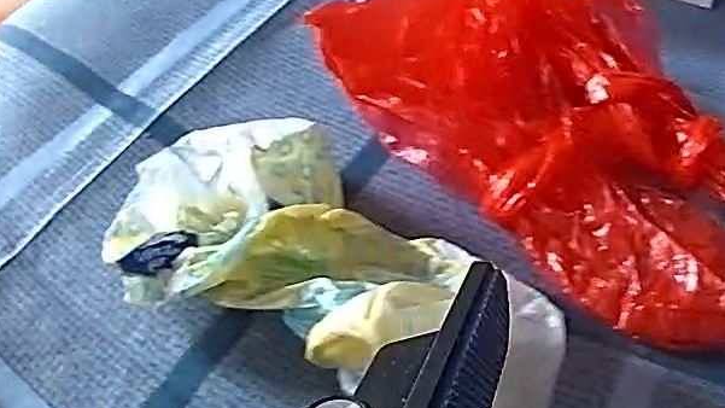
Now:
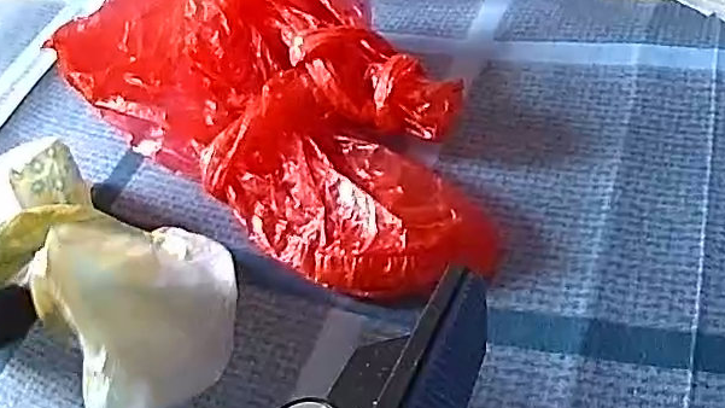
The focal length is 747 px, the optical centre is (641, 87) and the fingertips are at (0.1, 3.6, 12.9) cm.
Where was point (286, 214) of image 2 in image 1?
[588, 255]
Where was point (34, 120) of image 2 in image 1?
[236, 85]
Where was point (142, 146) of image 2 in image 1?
[408, 151]
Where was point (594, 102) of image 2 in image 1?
out of view
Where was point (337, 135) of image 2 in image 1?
[634, 183]
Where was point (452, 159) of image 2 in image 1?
out of view
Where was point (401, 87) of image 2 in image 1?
[711, 149]
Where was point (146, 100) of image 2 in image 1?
[422, 106]
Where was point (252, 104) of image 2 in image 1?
[550, 135]
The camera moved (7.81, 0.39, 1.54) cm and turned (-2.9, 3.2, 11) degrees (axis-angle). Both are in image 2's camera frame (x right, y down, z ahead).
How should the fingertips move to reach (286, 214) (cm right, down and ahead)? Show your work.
In image 1: (588, 255)
Lens distortion: too large to triangulate
Depth ≈ 18.2 cm
Right of the camera ≈ -9.5 cm
Down from the camera ≈ 3.4 cm
From the fingertips = (right, down, depth) - fingertips = (-9.5, 3.4, 18.2) - (0.1, 3.6, 12.9) = (-9.6, -0.2, 5.3) cm
Between the fingers? no
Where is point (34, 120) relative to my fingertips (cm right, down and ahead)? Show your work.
In image 1: (236, 85)
Lens distortion: too large to triangulate
Depth ≈ 21.8 cm
Right of the camera ≈ -23.6 cm
Down from the camera ≈ 1.3 cm
From the fingertips = (right, down, depth) - fingertips = (-23.6, 1.3, 21.8) - (0.1, 3.6, 12.9) = (-23.7, -2.3, 8.9) cm
Between the fingers? no
